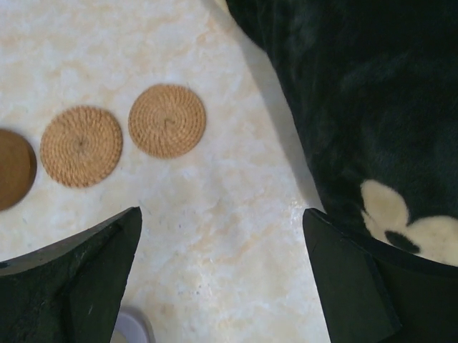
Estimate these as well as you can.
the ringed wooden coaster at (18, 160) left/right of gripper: left
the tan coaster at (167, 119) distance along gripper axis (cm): 19.9
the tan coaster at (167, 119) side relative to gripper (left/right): left
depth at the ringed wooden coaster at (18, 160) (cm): 34.9
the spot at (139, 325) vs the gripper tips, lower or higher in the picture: lower
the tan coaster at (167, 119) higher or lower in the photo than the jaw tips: higher
